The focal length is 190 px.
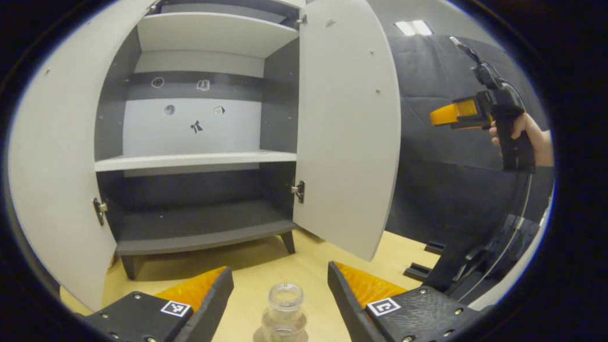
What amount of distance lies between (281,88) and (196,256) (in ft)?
2.146

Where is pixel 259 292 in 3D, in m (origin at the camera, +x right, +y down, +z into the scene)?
(-0.091, 0.316, 0.326)

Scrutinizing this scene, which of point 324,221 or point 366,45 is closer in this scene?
point 366,45

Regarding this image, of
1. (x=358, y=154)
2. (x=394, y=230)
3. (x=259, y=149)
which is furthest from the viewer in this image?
(x=394, y=230)

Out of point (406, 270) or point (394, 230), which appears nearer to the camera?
point (406, 270)

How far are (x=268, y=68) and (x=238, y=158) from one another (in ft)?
1.649

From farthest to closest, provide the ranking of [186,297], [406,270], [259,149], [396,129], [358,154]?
[259,149] → [406,270] → [358,154] → [396,129] → [186,297]

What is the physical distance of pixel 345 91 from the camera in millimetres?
333

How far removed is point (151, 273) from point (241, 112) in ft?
2.249

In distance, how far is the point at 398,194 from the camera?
3.526ft

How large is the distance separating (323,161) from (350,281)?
12.29 inches

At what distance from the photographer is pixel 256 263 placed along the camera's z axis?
440 mm

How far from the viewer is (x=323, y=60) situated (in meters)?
0.368

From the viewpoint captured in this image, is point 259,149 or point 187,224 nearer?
point 187,224

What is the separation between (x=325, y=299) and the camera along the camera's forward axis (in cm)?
32.0

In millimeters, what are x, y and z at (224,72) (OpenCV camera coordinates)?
(-287, -432, 560)

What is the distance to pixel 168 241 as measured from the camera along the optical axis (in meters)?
0.296

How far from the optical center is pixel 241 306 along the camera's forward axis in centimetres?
27.1

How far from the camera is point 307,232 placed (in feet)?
2.140

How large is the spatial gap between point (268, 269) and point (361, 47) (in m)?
0.631

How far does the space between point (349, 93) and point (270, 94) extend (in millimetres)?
383

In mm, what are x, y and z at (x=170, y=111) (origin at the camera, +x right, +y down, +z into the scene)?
(-437, -236, 468)

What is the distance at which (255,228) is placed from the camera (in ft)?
1.432
